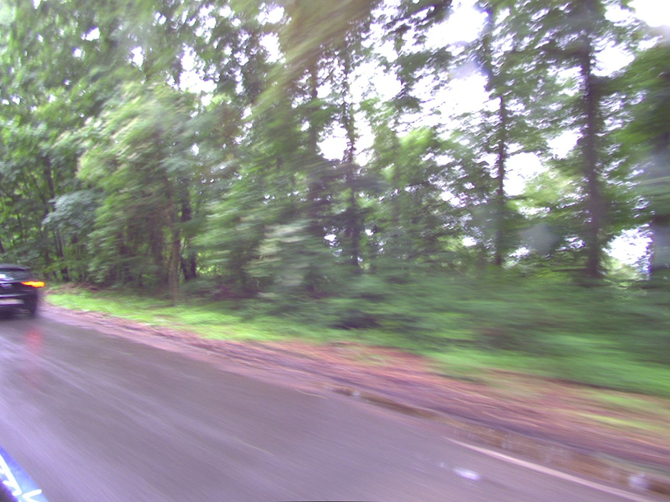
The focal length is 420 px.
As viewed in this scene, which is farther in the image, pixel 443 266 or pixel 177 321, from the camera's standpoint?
pixel 443 266

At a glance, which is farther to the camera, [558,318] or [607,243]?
[607,243]

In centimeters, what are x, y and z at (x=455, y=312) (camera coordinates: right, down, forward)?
(217, 108, 759)

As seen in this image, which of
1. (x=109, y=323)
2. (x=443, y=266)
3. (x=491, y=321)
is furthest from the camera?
(x=443, y=266)

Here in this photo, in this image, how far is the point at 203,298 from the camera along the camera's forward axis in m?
14.1

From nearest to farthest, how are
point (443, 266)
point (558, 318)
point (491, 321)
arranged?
point (558, 318)
point (491, 321)
point (443, 266)

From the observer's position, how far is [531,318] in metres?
6.37

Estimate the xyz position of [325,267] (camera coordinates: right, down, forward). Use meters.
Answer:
(-0.18, 0.32, 8.22)

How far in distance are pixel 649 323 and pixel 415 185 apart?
10.2 m

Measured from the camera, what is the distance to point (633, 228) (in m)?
14.1

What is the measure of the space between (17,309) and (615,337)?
1259 centimetres

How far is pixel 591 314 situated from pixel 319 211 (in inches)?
284

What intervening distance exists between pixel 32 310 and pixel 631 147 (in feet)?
67.5

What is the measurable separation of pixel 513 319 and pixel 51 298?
431 inches

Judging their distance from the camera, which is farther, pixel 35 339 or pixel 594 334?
pixel 35 339

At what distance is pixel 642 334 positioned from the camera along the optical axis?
7061mm

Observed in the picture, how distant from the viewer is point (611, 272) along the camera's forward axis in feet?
36.0

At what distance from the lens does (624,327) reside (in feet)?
23.6

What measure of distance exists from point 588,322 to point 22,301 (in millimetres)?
12093

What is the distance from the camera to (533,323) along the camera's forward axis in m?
6.70

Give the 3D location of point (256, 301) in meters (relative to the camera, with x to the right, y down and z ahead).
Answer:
(-2.43, 1.51, 12.82)

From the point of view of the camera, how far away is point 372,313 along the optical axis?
8218 mm

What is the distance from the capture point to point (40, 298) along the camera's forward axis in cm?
1051
